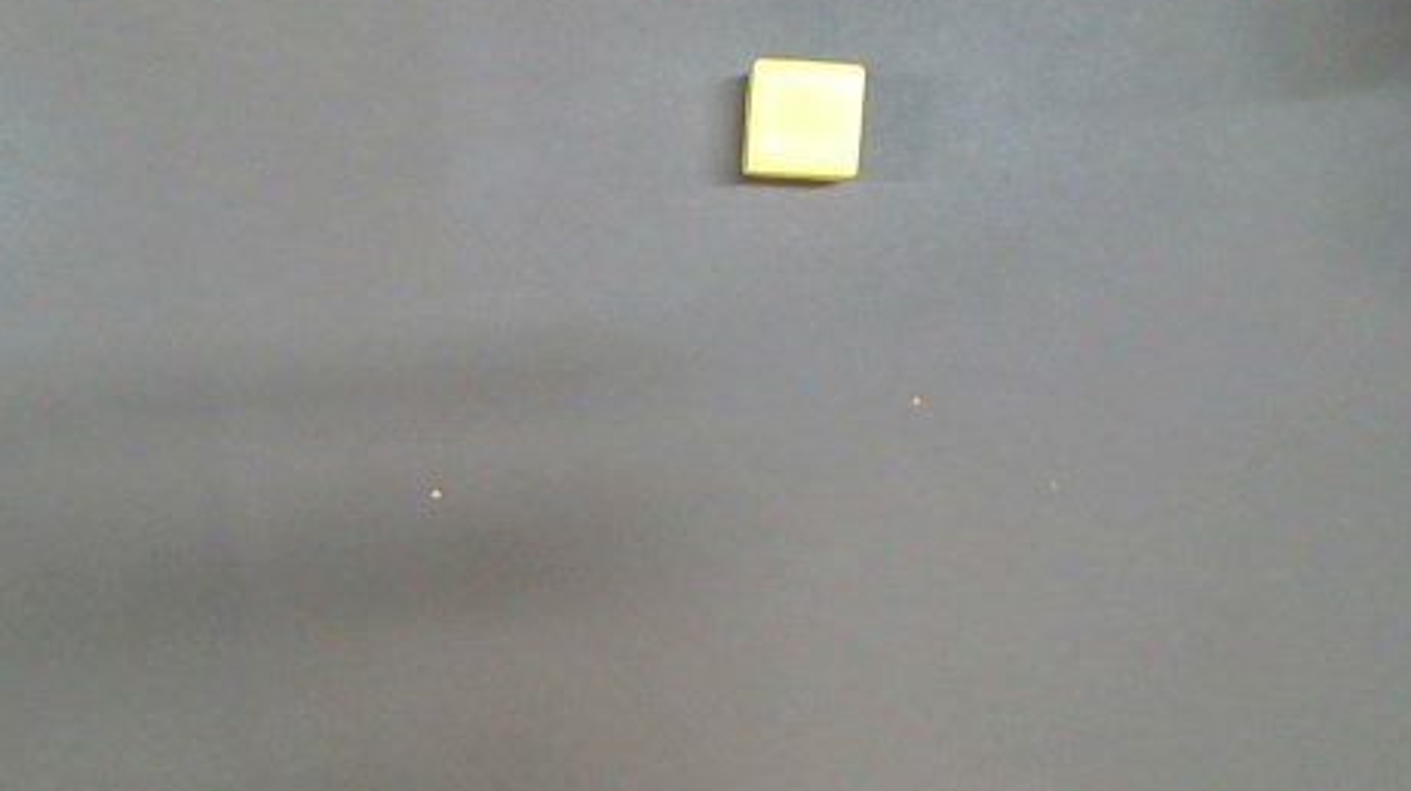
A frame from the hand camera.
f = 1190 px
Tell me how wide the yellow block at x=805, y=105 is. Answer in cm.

5.2 centimeters.

